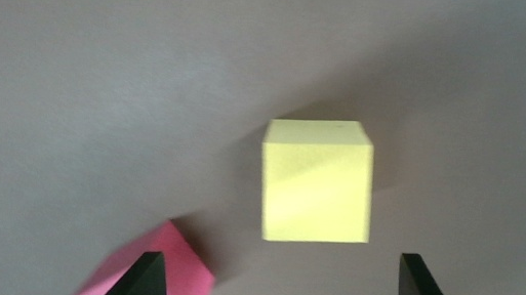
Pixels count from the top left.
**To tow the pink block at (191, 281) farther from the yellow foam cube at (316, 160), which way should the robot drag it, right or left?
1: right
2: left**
2

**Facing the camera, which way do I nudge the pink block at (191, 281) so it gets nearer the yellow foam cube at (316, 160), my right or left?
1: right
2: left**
2

